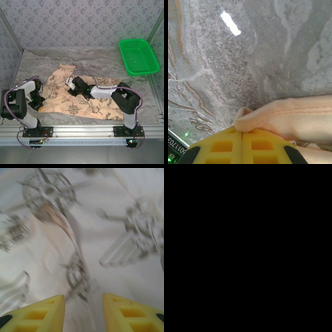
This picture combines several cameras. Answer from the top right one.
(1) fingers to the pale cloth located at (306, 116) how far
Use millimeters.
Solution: About 44 mm
